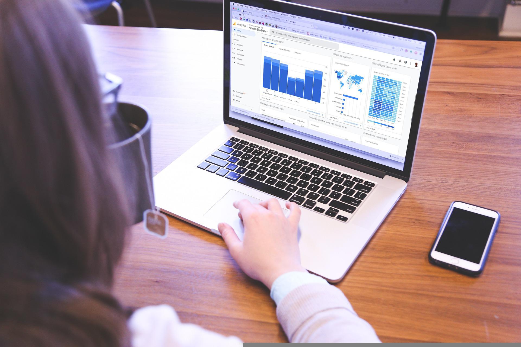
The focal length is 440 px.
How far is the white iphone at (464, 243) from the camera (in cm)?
71.1
